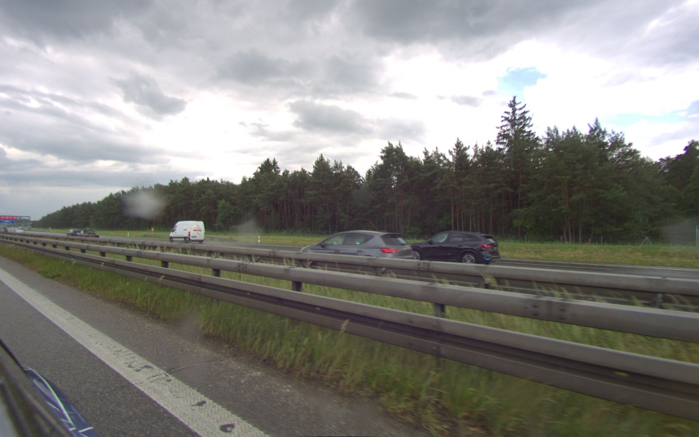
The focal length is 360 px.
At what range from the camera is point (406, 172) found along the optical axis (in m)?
55.1

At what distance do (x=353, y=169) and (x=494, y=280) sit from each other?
2649 inches

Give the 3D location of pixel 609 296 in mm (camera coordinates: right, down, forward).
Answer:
(3054, 886, 4178)

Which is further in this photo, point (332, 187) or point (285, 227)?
point (285, 227)

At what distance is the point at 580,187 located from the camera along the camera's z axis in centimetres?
3932

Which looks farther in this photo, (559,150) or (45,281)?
(559,150)

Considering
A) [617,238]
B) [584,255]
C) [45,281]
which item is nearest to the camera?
[584,255]

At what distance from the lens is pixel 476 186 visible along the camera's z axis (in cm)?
4800

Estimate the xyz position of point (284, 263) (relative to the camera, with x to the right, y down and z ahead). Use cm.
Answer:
(-144, 109, 876)

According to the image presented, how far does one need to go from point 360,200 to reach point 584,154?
33.4 metres

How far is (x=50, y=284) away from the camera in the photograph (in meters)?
9.23

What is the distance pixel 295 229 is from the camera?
78920 mm

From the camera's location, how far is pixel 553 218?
42.6m

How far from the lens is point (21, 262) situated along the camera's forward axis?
1443cm

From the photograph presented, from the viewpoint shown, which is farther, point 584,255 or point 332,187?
point 332,187

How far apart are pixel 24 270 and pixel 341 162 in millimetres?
57695

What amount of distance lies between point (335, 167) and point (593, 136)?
3980cm

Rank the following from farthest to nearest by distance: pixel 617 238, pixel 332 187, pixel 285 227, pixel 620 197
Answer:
pixel 285 227
pixel 332 187
pixel 617 238
pixel 620 197

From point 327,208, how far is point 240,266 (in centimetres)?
6185

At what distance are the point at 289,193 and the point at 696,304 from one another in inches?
2730

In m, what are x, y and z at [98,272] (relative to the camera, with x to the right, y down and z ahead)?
(-6.51, 1.43, 9.64)

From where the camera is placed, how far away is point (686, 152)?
2626 inches

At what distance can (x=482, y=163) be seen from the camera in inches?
1881
